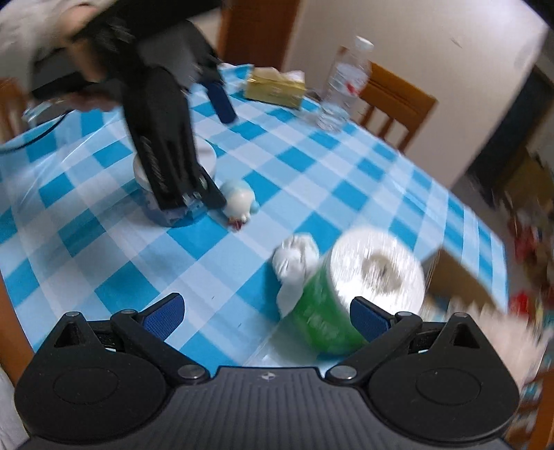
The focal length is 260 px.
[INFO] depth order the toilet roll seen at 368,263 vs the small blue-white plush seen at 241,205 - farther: the small blue-white plush
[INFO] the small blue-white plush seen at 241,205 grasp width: 4.3 centimetres
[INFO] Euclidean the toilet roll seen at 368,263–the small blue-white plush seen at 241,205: 15.7 centimetres
